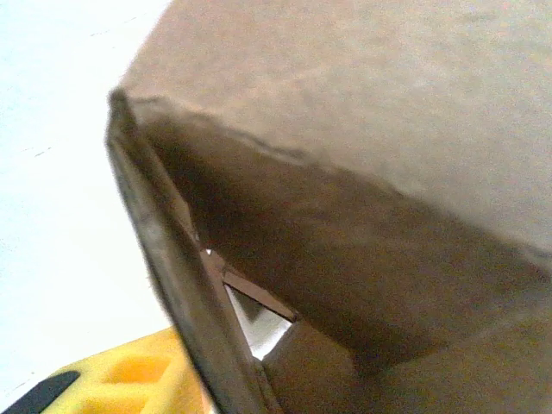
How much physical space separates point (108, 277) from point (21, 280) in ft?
0.114

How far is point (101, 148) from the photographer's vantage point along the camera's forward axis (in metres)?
0.161

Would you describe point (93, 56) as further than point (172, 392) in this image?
Yes

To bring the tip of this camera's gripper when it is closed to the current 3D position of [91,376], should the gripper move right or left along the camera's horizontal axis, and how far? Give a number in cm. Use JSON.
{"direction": "left", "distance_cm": 3.4}

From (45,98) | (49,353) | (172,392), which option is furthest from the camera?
(45,98)

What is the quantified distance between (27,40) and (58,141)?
5.6 centimetres

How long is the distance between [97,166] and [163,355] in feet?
0.389

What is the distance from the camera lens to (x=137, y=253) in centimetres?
15.4

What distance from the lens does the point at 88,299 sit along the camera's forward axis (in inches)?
5.75

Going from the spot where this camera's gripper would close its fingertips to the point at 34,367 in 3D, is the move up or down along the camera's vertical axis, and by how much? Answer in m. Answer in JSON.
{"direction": "down", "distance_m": 0.030}

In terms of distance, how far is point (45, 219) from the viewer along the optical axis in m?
0.150

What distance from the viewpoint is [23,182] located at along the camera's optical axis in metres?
0.151

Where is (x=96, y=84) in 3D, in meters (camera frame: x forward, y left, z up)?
(0.168, 0.087, 0.062)

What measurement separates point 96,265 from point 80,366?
0.307 feet

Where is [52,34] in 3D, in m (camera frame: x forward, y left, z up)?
(0.169, 0.111, 0.088)

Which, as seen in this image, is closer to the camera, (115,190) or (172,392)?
(172,392)

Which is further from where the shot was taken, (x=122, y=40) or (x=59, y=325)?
(x=122, y=40)

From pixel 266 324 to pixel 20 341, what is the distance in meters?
0.103

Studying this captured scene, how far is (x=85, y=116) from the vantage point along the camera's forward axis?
6.43 inches

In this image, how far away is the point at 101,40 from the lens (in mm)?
173

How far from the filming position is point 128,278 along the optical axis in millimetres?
151

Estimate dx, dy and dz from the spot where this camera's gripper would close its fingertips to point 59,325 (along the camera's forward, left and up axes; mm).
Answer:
(49, 90, -15)

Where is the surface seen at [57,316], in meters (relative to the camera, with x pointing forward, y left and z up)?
(0.142, 0.091, -0.046)

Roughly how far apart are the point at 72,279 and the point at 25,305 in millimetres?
20

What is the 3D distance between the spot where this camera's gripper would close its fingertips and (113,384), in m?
0.044

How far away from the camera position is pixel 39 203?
151 millimetres

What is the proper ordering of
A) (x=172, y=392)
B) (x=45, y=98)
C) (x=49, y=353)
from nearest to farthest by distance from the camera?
(x=172, y=392)
(x=49, y=353)
(x=45, y=98)
